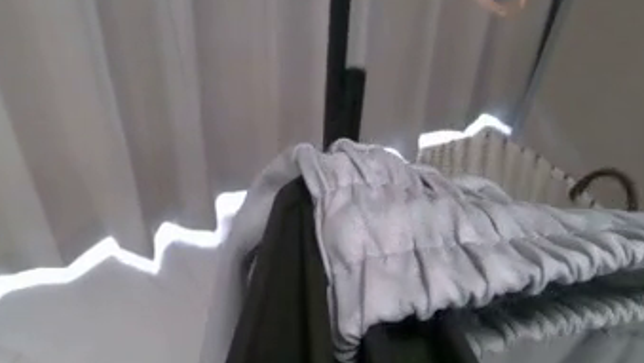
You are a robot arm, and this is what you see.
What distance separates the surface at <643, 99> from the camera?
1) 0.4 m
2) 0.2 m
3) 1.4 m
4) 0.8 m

3) 1.4 m

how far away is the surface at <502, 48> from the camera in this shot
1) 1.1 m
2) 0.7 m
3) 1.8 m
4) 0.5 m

3) 1.8 m

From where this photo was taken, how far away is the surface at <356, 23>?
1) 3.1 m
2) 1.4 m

2) 1.4 m

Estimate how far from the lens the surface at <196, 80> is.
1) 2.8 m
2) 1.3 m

2) 1.3 m

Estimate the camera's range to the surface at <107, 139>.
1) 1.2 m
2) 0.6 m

1) 1.2 m

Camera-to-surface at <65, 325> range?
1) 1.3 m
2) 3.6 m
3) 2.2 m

1) 1.3 m

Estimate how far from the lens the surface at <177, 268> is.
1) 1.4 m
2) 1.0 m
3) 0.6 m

1) 1.4 m

